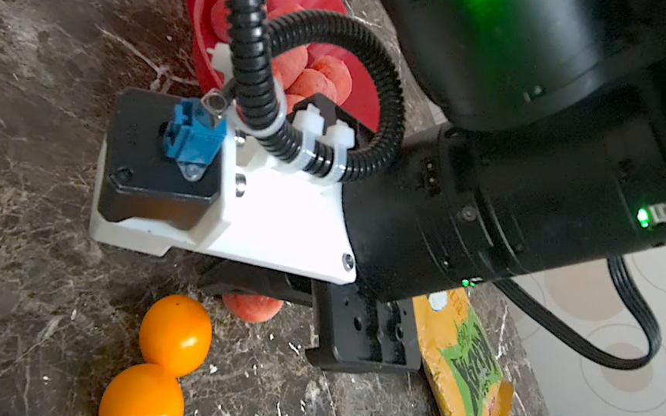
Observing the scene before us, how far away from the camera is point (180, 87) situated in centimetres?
32.1

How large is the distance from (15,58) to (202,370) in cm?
17.0

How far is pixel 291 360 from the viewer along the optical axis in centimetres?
32.4

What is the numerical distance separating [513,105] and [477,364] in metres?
0.412

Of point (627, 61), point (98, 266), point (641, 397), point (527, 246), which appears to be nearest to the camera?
point (627, 61)

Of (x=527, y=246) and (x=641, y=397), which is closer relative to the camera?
(x=527, y=246)

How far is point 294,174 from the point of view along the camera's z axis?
0.587ft

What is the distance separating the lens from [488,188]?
0.168 m

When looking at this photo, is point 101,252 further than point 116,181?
Yes

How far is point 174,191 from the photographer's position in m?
0.146

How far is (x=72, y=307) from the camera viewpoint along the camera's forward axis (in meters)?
0.217

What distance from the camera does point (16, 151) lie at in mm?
216

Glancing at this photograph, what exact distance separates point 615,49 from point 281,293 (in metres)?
0.135

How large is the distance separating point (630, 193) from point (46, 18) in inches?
10.50

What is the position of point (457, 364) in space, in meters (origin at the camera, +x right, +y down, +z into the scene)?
(0.105, 0.124, 0.468)

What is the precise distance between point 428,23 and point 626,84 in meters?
0.057

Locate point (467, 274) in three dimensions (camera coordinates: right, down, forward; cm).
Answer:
(4.5, 2.1, 18.5)

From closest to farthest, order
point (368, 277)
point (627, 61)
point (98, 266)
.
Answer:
point (627, 61)
point (368, 277)
point (98, 266)

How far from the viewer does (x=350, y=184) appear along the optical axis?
0.632ft

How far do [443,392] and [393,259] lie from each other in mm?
285

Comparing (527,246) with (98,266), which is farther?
(98,266)

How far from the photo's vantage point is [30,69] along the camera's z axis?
23.5 cm

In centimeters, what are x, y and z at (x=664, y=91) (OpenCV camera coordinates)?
(8.9, -3.0, 14.5)
